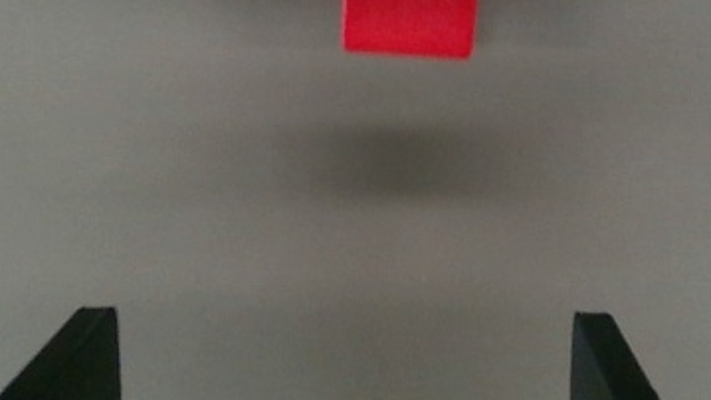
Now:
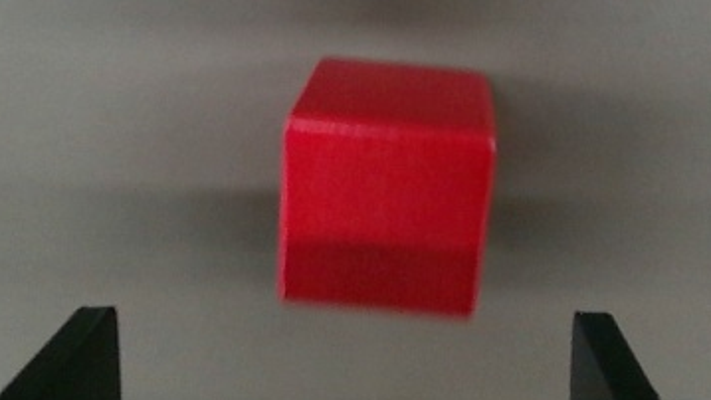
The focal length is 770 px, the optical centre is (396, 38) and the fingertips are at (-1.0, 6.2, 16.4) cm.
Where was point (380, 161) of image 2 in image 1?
out of view
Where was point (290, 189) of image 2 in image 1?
out of view
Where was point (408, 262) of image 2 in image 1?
[427, 17]
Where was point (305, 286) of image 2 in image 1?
[359, 35]
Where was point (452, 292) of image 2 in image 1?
[456, 38]
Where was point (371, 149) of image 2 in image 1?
out of view
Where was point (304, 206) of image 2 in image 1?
out of view
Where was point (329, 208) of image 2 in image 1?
out of view
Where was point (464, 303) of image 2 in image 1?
[464, 48]
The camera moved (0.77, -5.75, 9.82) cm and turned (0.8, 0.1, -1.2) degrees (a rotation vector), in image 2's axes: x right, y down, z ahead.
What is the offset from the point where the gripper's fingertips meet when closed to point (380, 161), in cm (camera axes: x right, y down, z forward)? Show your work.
In image 1: out of view, so can't triangulate
Depth: about 18.1 cm
Right of the camera = (x - centre x) * depth / focal length = (380 - 396) * 18.1 / 770 = -0.4 cm
Down from the camera = (y - centre y) * depth / focal length = (161 - 38) * 18.1 / 770 = 2.9 cm
Offset = (right, down, depth) - fingertips = (-0.4, 2.9, 18.1) - (-1.0, 6.2, 16.4) = (0.6, -3.3, 1.7) cm
If I closed now, would that point be between the fingertips? no
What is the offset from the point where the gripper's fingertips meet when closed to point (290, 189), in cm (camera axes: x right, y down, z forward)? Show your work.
In image 1: out of view, so can't triangulate
Depth: about 18.3 cm
Right of the camera = (x - centre x) * depth / focal length = (290 - 396) * 18.3 / 770 = -2.5 cm
Down from the camera = (y - centre y) * depth / focal length = (189 - 38) * 18.3 / 770 = 3.6 cm
Offset = (right, down, depth) - fingertips = (-2.5, 3.6, 18.3) - (-1.0, 6.2, 16.4) = (-1.5, -2.6, 1.9) cm
If I closed now, would that point be between the fingertips? no
